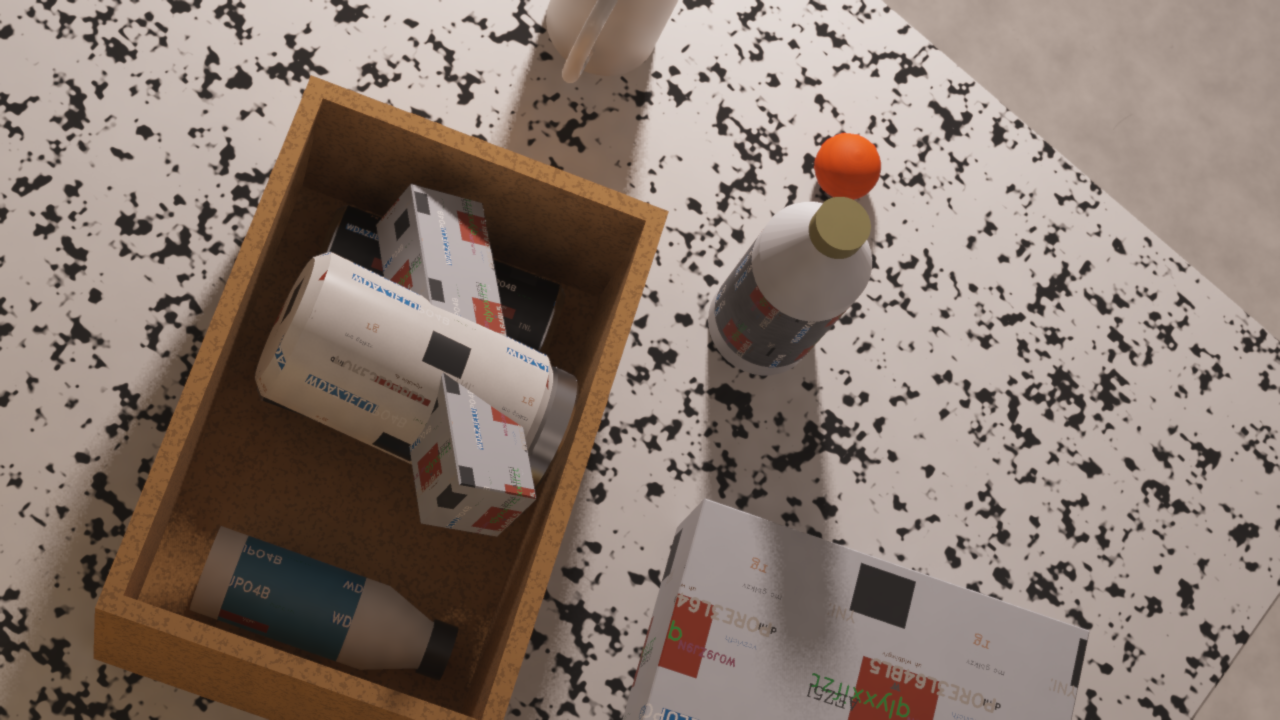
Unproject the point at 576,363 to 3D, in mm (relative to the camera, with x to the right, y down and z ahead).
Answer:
(-36, 2, 1295)

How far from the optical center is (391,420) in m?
1.129

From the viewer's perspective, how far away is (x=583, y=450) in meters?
1.154

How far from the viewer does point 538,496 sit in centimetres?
123.1

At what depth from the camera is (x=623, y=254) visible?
49.18 inches

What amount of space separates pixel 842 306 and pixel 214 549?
13.94 inches

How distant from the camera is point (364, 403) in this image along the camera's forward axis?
3.687 ft

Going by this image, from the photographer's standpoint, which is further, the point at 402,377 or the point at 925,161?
the point at 925,161

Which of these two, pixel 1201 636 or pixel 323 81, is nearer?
pixel 323 81

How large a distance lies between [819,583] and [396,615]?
22.6cm

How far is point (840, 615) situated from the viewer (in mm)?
1218

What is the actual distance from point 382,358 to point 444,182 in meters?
0.150

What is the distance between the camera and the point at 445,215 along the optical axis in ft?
3.916

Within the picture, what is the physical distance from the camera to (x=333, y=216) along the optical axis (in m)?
1.240

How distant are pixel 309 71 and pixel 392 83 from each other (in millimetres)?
48

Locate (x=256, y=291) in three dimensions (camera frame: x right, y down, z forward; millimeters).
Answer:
(-207, -37, 1231)

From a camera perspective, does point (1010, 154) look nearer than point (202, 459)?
No
